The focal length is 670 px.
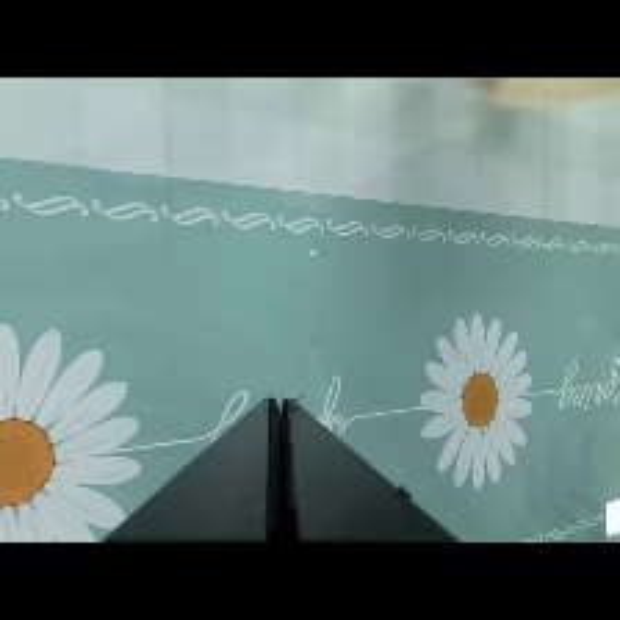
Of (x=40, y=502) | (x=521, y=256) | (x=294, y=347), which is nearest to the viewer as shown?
(x=40, y=502)

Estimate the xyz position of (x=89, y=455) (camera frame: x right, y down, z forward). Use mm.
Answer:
(-90, 61, 300)

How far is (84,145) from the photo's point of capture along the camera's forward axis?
0.299 metres

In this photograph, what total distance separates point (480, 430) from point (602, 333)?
16.4 cm

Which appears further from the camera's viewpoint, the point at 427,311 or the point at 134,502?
the point at 427,311

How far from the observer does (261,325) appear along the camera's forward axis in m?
0.352

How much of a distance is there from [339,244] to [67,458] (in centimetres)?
18.6

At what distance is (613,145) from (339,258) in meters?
0.313

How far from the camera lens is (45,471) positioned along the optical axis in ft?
0.946

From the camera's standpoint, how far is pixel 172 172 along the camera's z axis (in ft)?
1.061

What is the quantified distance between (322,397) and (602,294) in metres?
0.294

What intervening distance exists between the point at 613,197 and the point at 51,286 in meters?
0.463

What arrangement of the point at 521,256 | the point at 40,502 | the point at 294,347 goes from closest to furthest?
the point at 40,502, the point at 294,347, the point at 521,256

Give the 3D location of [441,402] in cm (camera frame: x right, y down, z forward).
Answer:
(9.9, 5.3, 43.1)

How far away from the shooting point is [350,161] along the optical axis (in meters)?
0.388

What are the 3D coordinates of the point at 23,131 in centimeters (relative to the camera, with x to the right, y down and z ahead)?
(-11.3, -8.1, 28.4)

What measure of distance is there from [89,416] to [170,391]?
0.040 m

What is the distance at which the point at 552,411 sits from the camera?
1.643ft

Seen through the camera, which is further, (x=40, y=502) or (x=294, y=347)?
(x=294, y=347)

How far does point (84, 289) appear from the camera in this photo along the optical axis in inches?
11.75

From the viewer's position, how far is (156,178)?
0.319m

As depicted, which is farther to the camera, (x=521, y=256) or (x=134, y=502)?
(x=521, y=256)

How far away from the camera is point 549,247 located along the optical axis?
0.500 m
